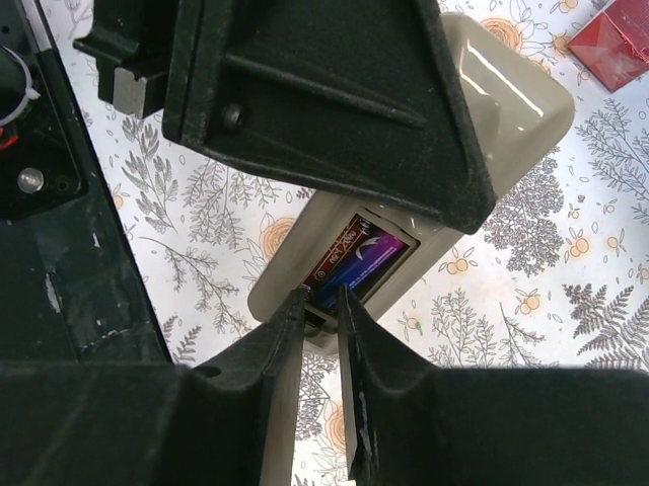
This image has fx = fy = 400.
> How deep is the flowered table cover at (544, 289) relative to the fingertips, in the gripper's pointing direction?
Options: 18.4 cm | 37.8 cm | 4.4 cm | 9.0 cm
9.0 cm
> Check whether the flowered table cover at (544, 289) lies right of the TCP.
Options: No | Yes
Yes
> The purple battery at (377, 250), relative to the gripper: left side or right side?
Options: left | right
right
